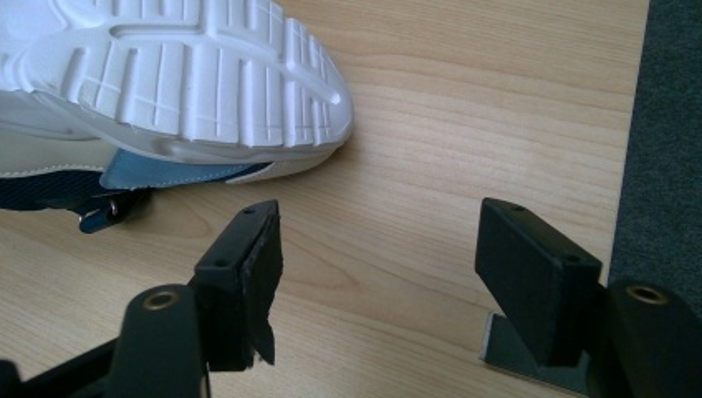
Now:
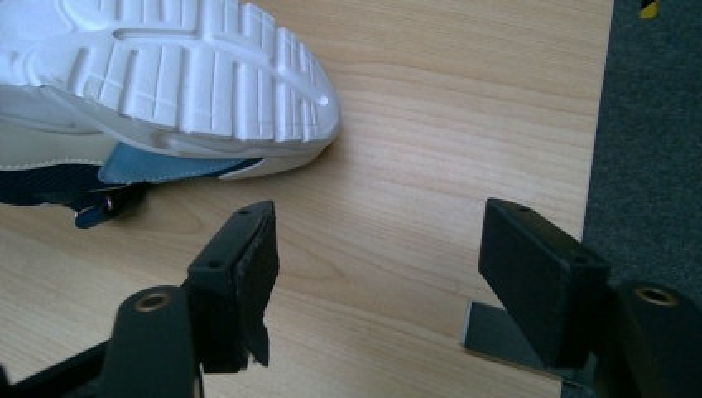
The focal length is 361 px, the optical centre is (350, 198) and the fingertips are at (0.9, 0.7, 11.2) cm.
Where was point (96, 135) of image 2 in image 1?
[95, 141]
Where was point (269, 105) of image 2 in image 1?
[277, 106]
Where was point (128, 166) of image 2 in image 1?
[130, 172]
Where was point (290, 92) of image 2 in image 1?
[300, 90]
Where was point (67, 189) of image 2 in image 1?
[68, 195]
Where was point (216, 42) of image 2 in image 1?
[220, 37]
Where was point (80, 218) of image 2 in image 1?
[84, 222]
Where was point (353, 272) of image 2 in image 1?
[367, 281]
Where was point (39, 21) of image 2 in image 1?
[31, 18]
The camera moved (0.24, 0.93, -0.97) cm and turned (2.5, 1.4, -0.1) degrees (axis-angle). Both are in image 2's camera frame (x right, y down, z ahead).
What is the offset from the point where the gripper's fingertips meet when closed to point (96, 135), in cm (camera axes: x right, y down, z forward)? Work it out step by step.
Match in image 1: (95, 141)
Lens distortion: small
With the camera's turn undone = (95, 141) rotated by (-2.5, -1.4, 0.1) degrees = (83, 156)
Disparity in y = 156 - 135 = 21 px
Pixels from centre = 156 - 198 = -42 px
Depth = (focal length * move down - pixels from centre * move ahead) / disparity = (361 * 0.93 - (-42) * (-0.97)) / 21 = (335.73 - 40.74) / 21 = 294.99 / 21 = 14.0 cm
Right of the camera = (x - centre x) * depth / focal length = (96 - 350) * 14.0 / 361 = -9.9 cm
Down from the camera = (y - centre y) * depth / focal length = (135 - 198) * 14.0 / 361 = -2.4 cm
From the fingertips = (right, down, depth) - fingertips = (-9.9, -2.4, 14.0) - (0.9, 0.7, 11.2) = (-10.8, -3.1, 2.8) cm
Between the fingers? no
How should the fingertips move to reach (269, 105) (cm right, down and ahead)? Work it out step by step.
Match in image 1: (277, 106)
Lens distortion: small
With the camera's turn undone = (277, 106) rotated by (-2.5, -1.4, 0.1) degrees = (269, 122)
Disparity in y = 122 - 105 = 17 px
Pixels from centre = 122 - 198 = -76 px
Depth = (focal length * move down - pixels from centre * move ahead) / disparity = (361 * 0.93 - (-76) * (-0.97)) / 17 = (335.73 - 73.72) / 17 = 262.01 / 17 = 15.4 cm
Right of the camera = (x - centre x) * depth / focal length = (269 - 350) * 15.4 / 361 = -3.5 cm
Down from the camera = (y - centre y) * depth / focal length = (105 - 198) * 15.4 / 361 = -4.0 cm
From the fingertips = (right, down, depth) - fingertips = (-3.5, -4.0, 15.4) - (0.9, 0.7, 11.2) = (-4.4, -4.7, 4.2) cm
Between the fingers? no
